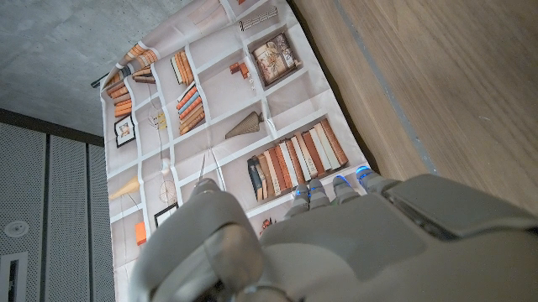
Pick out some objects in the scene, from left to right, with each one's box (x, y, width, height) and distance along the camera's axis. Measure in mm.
- white wall panel: [45, 136, 45, 166], 989 mm
- white wall panel: [89, 145, 25, 157], 1090 mm
- bookshelf print fabric backdrop: [100, 0, 267, 301], 629 mm

